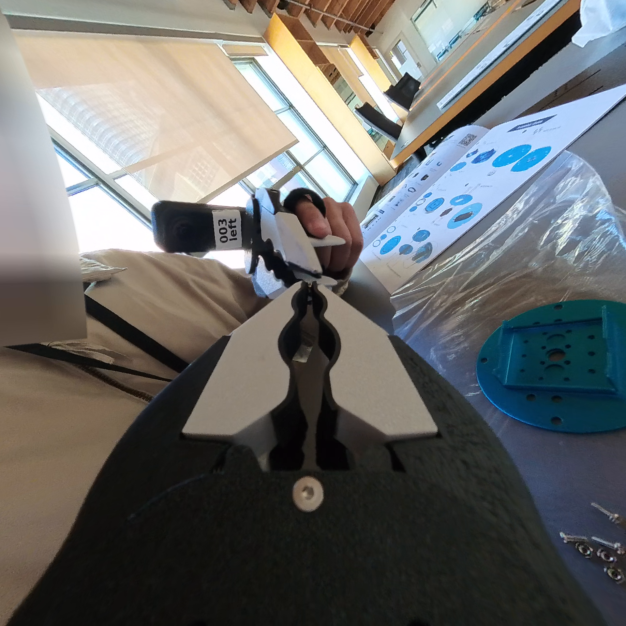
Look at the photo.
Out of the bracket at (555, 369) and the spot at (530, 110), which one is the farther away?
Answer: The spot at (530, 110).
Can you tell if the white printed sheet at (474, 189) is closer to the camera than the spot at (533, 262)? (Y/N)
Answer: N.
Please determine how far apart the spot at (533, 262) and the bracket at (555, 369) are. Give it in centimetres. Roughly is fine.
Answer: Around 9 centimetres.
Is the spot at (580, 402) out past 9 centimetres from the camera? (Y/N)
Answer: Y.
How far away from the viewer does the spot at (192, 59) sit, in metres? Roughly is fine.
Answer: Around 2.61 metres.
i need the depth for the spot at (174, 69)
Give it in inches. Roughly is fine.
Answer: Around 95 inches.
